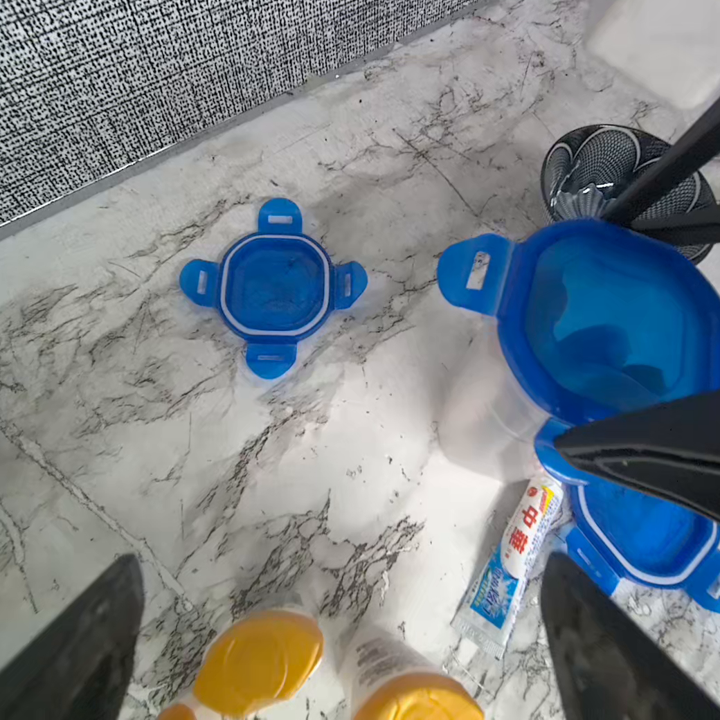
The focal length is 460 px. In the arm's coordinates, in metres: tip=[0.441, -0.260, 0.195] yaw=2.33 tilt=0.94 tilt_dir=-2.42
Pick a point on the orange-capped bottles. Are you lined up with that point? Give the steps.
Orange-capped bottles: pixel (259, 659)
Spot straight below the gripper: (316, 570)
Error right in the picture ≈ -0.019 m
Error up in the picture ≈ -0.022 m
Picture right, in the arm's axes = (cos(yaw), sin(yaw)) = (cos(2.33), sin(2.33)) = (-0.688, 0.725)
Picture up, in the arm's axes = (-sin(yaw), cos(yaw)) = (-0.725, -0.688)
Move = error right * picture right + error up * picture up = -0.019 * (-0.688, 0.725) + (-0.022) * (-0.725, -0.688) = (0.029, 0.001) m
Target = tip + move = (0.441, -0.260) + (0.029, 0.001) = (0.470, -0.259) m
Length of the move = sqrt(0.029^2 + 0.001^2) = 0.029 m
Lined up (within 0.02 m)? 0.029 >= 0.02, so no
